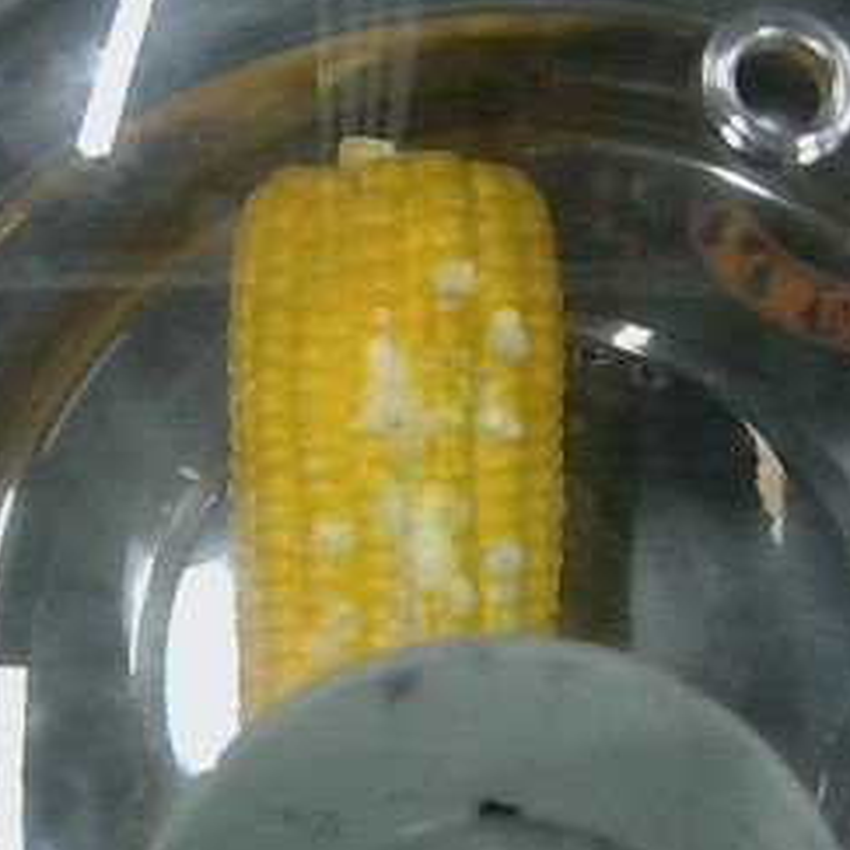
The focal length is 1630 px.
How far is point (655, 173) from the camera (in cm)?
24.4
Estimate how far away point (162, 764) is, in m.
0.28
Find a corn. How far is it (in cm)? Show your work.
Position in the image: (393, 320)
Edge pixels: (232, 428), (561, 428)
Span in the image = 561 - 232 = 329 px
Real span ~ 4.9 cm
Depth = focal length * real span / span in the image = 1630 * 4.9 / 329 = 24.3 cm
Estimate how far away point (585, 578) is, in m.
0.28
